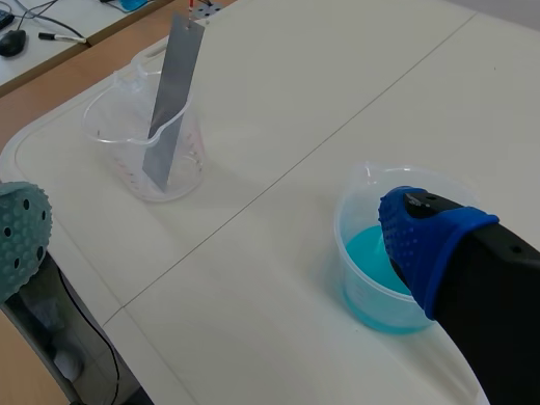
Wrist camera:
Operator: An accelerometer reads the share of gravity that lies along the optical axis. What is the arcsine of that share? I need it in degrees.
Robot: 55 degrees.
